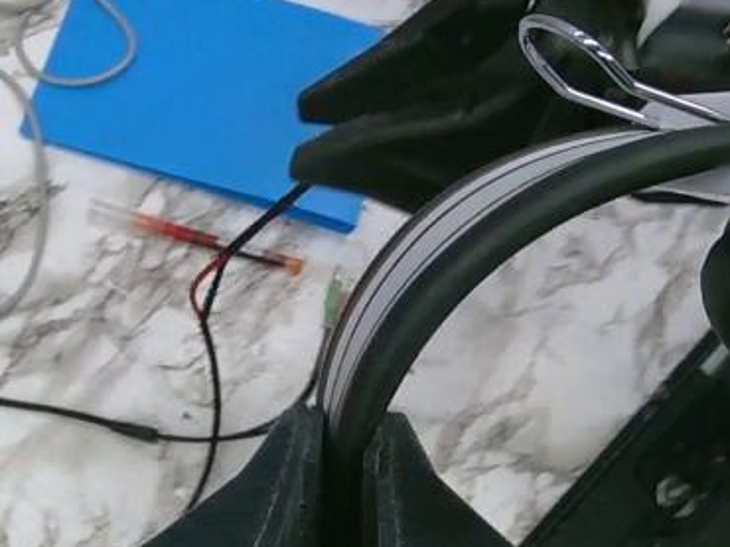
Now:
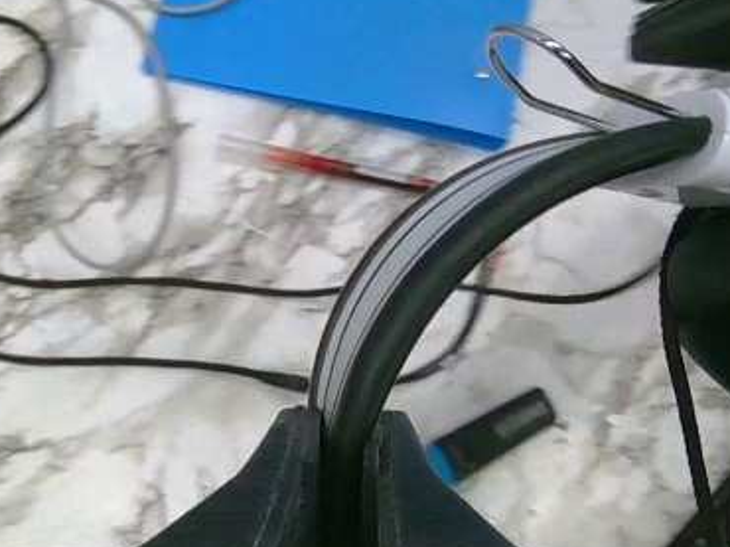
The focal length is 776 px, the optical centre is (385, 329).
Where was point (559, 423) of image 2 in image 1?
hidden
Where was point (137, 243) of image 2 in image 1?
[1, 295]
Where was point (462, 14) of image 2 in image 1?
hidden
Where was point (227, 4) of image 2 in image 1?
[107, 81]
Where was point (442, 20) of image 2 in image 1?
hidden
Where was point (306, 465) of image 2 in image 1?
on the gripper
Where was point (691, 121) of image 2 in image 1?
moved
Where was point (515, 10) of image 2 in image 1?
hidden
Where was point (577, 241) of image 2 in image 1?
hidden
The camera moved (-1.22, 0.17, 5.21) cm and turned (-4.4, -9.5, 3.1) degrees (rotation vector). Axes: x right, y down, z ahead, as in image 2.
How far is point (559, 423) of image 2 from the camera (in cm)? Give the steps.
Same point in image 1: hidden, so can't triangulate
Depth ~ 46.0 cm
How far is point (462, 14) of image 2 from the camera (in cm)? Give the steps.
Same point in image 1: hidden, so can't triangulate
Depth ~ 48.6 cm
